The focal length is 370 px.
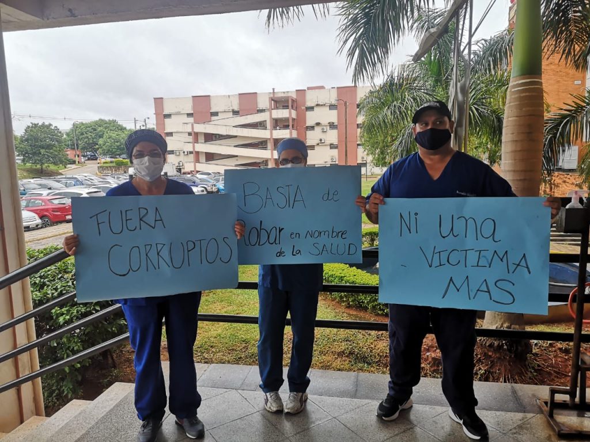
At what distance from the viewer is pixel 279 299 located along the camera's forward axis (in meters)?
2.31

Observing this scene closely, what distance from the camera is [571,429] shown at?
2051 millimetres

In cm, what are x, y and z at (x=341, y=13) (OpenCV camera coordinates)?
(67, -299, 539)

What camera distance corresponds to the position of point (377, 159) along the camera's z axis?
14.3 meters

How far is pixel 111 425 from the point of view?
2303mm

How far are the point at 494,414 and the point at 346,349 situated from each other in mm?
2204

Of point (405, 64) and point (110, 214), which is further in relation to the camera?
point (405, 64)

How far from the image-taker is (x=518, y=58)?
3.42 meters

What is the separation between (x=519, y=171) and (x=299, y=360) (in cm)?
261

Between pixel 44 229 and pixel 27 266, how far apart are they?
15.0m

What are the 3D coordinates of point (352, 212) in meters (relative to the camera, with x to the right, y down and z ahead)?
(0.35, -0.05, 2.28)

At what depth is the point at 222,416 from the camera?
2.35m

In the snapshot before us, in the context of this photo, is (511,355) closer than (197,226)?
No

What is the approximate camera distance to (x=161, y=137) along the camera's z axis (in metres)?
2.09

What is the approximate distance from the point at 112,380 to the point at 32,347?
72.0 inches

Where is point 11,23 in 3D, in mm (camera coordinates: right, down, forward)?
(-2267, -1576, 2992)

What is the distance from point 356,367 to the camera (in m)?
3.92

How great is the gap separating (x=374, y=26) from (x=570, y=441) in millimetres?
5105

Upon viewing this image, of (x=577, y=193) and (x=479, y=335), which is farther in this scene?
(x=479, y=335)

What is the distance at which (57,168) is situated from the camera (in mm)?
22719

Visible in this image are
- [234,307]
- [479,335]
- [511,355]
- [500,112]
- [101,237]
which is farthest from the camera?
[500,112]

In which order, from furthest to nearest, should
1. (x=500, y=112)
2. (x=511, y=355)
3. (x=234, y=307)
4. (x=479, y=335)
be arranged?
1. (x=500, y=112)
2. (x=234, y=307)
3. (x=511, y=355)
4. (x=479, y=335)

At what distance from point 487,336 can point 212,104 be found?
125 feet
